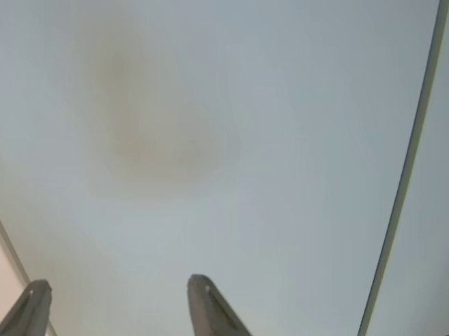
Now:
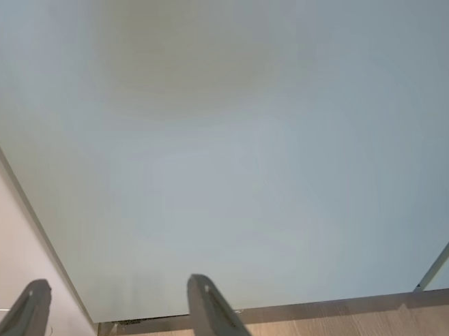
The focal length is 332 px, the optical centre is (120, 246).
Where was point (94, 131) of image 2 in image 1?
[84, 243]
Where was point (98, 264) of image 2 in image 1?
out of view
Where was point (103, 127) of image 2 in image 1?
[90, 240]
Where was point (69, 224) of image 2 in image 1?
[66, 309]
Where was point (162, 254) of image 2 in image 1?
[140, 330]
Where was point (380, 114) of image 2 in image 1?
[277, 224]
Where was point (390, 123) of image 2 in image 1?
[286, 229]
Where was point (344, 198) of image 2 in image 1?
[270, 280]
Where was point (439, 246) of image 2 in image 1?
[359, 312]
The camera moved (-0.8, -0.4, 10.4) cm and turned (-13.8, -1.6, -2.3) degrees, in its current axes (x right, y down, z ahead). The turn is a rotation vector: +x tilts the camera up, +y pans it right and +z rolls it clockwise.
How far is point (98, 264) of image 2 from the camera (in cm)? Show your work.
Match in image 1: out of view, so can't triangulate
Depth by eye ≈ 37.2 cm
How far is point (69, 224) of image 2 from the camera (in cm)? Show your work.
Match in image 1: (66, 309)
Lens distortion: small
With the camera's turn undone = (66, 309) rotated by (13.8, 1.6, 2.3) degrees = (75, 226)
Shift in x = 75 - 69 = 6 px, too small to triangulate
Depth by eye ≈ 32.5 cm
